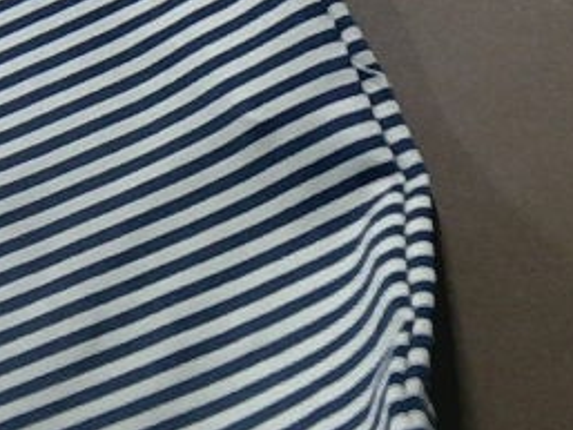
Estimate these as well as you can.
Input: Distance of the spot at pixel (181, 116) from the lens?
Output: 237 mm
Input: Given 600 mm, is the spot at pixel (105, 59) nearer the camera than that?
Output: yes
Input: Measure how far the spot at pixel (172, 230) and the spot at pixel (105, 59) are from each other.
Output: 45 mm
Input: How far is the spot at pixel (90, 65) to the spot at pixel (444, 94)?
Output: 84 mm
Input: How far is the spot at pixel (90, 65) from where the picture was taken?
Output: 247 mm
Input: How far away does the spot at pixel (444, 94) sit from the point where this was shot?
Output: 226 mm
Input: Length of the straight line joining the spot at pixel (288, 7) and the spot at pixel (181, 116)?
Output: 35 mm
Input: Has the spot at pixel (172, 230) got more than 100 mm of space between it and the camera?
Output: yes
